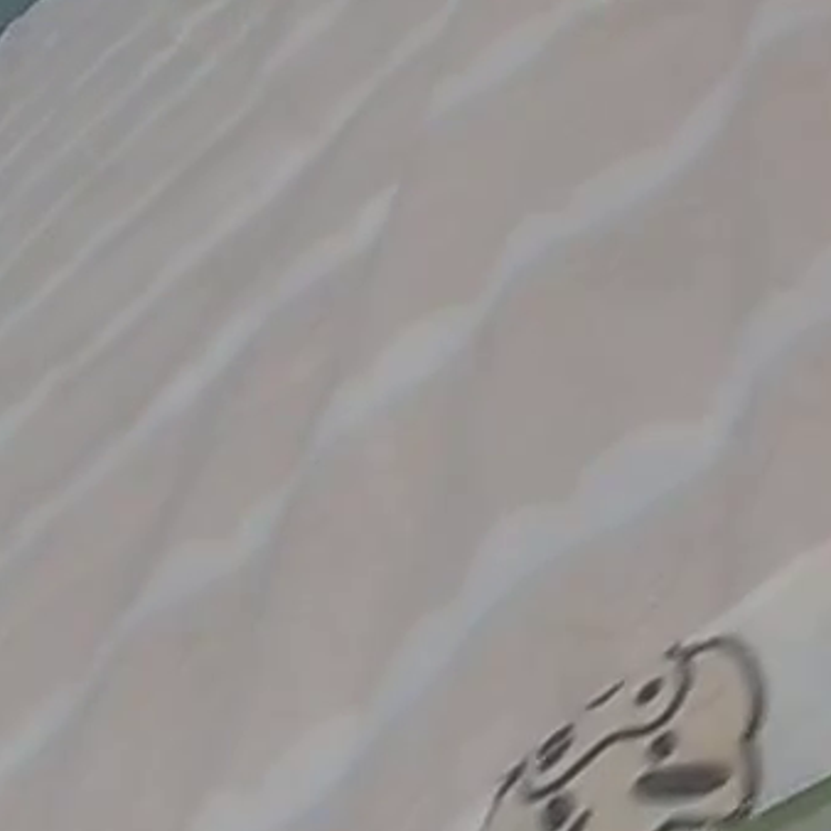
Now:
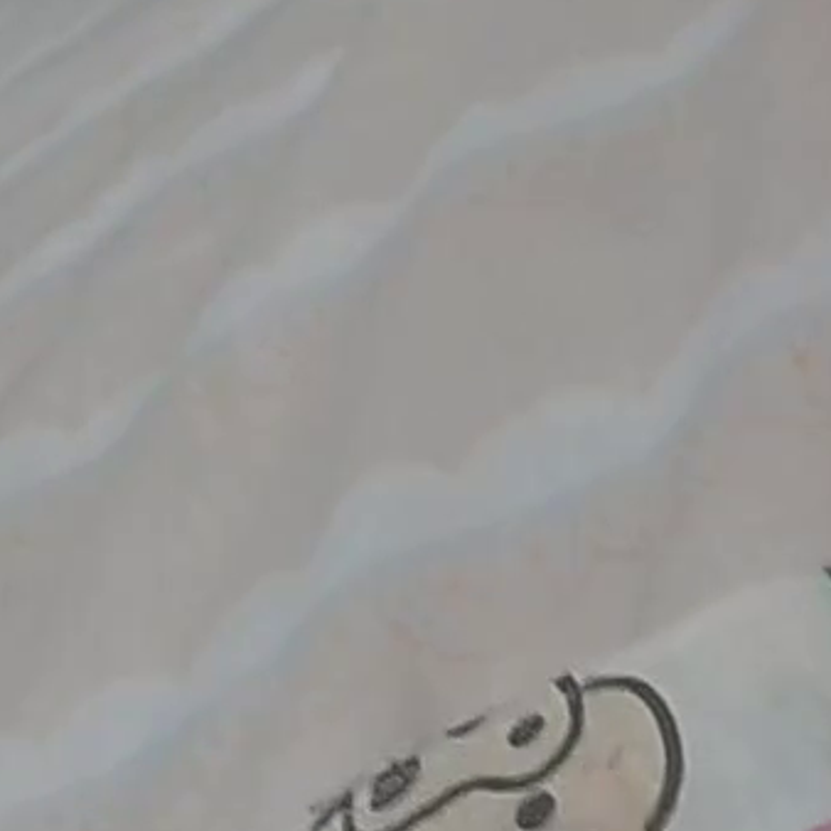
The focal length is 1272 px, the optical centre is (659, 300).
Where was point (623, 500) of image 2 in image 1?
[697, 500]
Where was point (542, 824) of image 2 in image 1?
[667, 754]
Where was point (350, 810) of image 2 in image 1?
[524, 774]
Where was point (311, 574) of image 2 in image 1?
[456, 607]
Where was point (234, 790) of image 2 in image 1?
[429, 782]
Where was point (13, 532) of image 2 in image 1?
[188, 629]
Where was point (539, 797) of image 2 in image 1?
[664, 736]
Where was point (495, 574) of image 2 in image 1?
[606, 576]
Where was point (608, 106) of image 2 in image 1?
[632, 196]
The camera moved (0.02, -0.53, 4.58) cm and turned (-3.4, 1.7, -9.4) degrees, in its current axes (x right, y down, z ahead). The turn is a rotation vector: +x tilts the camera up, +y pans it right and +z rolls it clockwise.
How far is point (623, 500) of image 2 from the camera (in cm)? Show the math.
Same point in image 1: (697, 500)
Lens distortion: small
Without the rotation = (697, 500) rotated by (3.4, -1.7, 9.4) degrees = (632, 424)
Parallax in y = 424 − 500 = -76 px
Pixels from centre = 424 − 300 = 124 px
Depth = (focal length × move down − pixels from centre × move ahead) / parallax = (1272 × (-0.53) − 124 × 4.58) / (-76) = (-674.16 − 567.92) / (-76) = -1242.08 / (-76) = 16.3 cm
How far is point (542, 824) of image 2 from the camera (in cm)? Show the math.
Same point in image 1: (667, 754)
Lens distortion: too large to triangulate
Estimated depth ≈ 12.6 cm
